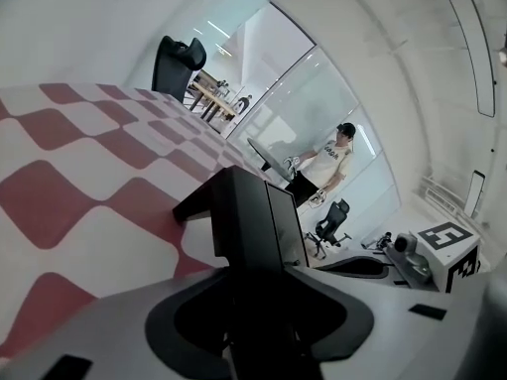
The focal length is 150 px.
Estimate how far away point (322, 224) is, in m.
2.859
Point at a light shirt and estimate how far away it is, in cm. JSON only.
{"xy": [333, 158], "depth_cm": 172.5}
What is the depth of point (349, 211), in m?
3.093
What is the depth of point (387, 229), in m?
3.740
